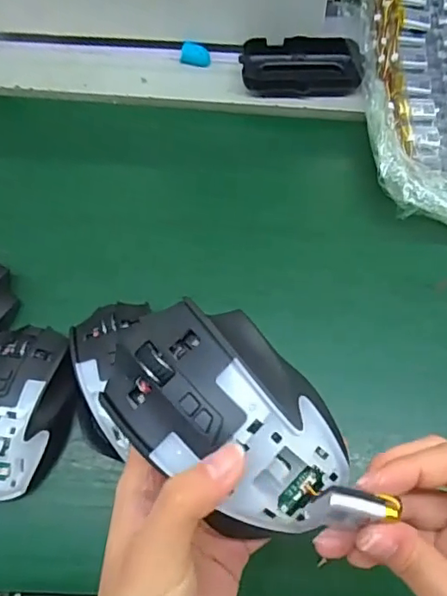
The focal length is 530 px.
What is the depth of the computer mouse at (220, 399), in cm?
22.5
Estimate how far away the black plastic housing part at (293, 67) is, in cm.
48.3
